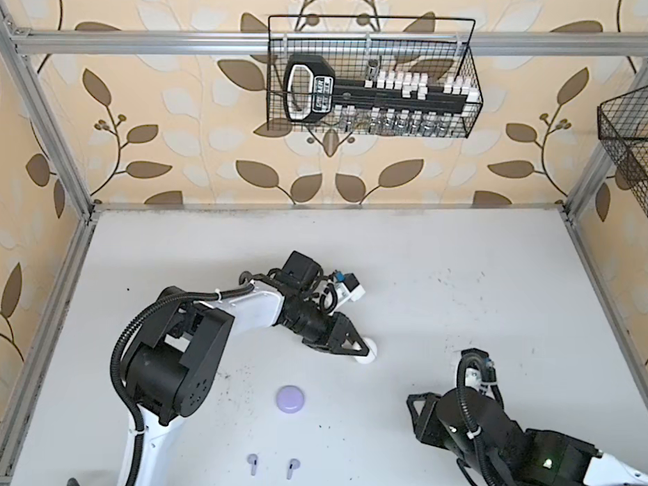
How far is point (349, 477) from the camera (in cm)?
83.9
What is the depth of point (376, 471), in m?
0.84
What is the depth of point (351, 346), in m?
0.94
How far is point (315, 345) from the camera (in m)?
0.89
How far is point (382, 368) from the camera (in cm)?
96.9
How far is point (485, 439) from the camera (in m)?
0.58
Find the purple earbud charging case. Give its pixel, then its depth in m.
(287, 398), 0.917 m
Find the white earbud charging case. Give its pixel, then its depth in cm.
(371, 356), 92.9 cm
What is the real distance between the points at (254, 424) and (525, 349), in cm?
53.5
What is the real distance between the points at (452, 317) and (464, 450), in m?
0.47
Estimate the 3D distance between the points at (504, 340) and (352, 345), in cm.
31.2
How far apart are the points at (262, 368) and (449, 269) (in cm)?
45.7
